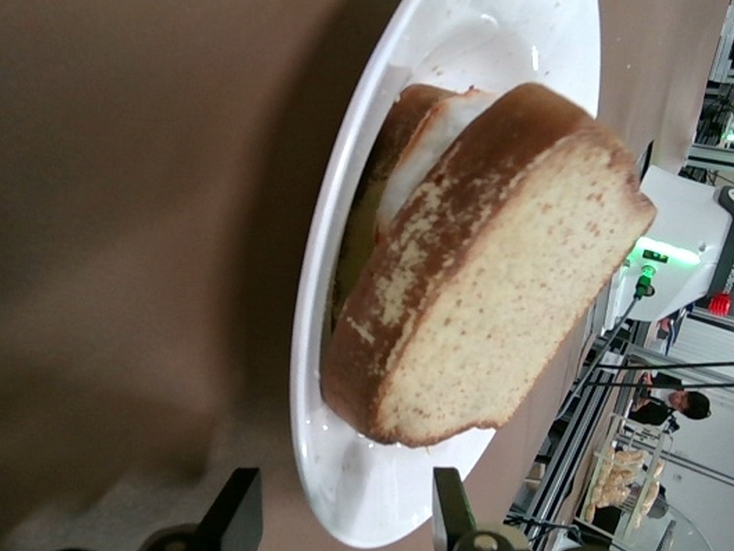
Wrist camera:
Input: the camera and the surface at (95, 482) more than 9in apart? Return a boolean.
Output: false
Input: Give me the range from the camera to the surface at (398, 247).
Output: 119mm
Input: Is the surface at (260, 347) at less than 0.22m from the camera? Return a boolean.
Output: true
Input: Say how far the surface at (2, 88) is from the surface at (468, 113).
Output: 114mm
